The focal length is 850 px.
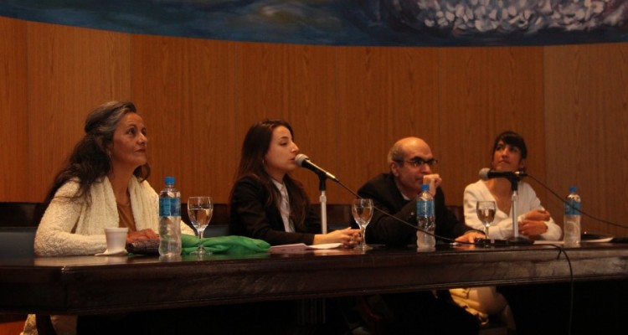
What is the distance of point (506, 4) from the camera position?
6.16m

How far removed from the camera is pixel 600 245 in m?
2.91

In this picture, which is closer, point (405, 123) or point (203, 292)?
point (203, 292)

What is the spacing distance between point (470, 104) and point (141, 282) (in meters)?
4.28

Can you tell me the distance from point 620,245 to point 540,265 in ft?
1.42

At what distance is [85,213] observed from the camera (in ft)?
10.1

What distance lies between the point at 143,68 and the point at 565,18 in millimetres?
3019

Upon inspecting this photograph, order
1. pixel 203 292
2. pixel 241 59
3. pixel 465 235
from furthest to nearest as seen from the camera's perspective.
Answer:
pixel 241 59
pixel 465 235
pixel 203 292

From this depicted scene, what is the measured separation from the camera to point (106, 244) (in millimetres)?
2771

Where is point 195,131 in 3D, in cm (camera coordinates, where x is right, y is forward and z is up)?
(-76, 546, 23)

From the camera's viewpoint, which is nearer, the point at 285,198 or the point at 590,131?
the point at 285,198

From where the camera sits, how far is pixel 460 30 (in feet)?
20.2

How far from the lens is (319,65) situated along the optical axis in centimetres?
579

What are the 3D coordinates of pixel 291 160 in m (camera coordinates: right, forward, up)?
(-0.10, 3.81, 0.03)

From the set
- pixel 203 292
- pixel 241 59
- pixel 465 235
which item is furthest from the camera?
pixel 241 59

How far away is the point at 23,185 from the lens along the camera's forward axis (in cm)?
490

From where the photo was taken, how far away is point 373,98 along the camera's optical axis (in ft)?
19.2

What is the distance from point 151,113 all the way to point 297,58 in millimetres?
1077

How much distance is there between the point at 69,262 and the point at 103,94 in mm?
3214

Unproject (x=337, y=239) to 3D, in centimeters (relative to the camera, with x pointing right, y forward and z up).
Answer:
(9, 308, -26)

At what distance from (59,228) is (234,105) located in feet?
9.00

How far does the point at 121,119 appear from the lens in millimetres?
3406
